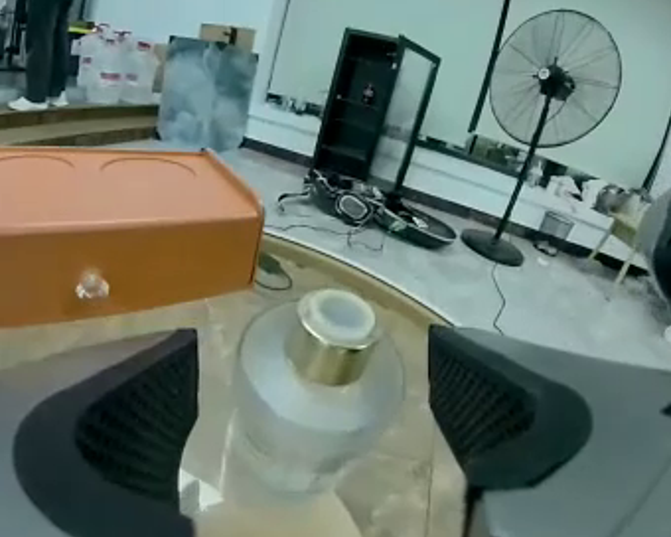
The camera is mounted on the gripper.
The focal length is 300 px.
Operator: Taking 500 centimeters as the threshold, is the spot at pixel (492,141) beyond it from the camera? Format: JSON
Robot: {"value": false}
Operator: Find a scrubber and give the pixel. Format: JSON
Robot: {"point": null}
